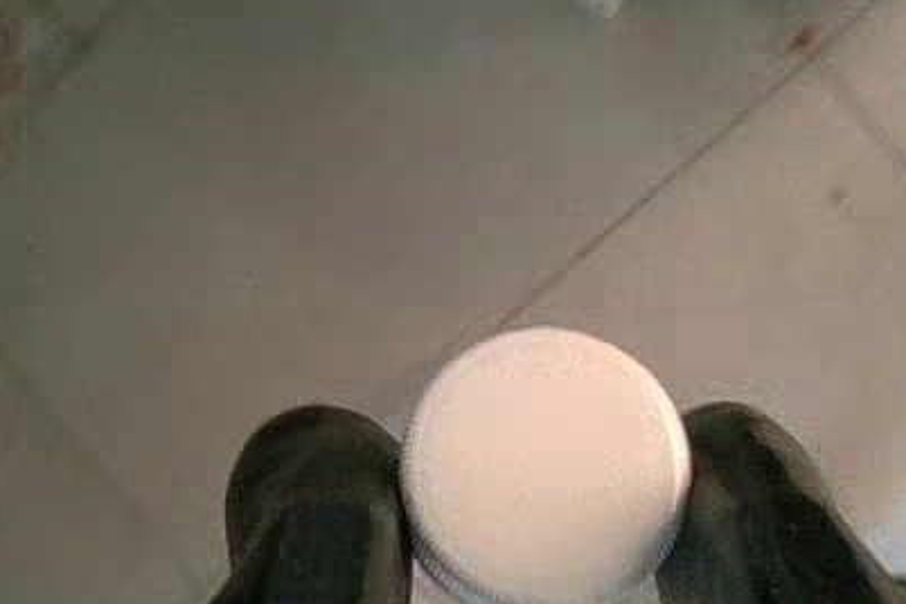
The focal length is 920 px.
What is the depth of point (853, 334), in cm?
62.5
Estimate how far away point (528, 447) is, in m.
0.089
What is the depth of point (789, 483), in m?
0.082
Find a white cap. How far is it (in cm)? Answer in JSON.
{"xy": [546, 454], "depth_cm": 8.9}
